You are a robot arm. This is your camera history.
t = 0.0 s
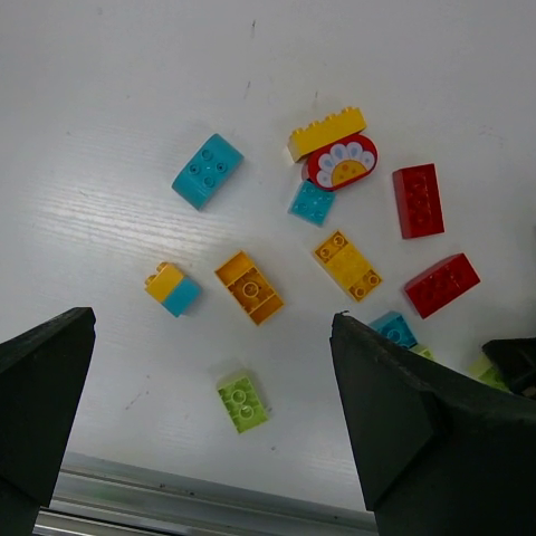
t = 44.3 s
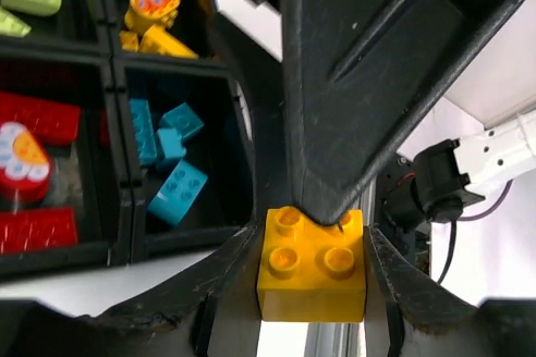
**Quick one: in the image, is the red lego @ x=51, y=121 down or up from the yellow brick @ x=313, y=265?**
up

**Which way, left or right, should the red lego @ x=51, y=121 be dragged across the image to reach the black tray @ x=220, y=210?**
right

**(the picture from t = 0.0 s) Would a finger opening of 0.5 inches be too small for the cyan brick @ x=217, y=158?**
yes

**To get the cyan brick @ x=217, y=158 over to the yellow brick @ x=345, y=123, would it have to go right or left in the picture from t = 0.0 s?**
right

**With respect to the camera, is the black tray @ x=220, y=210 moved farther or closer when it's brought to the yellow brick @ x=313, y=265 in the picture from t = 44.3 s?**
closer

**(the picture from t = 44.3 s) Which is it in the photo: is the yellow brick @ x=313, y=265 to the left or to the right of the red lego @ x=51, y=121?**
right

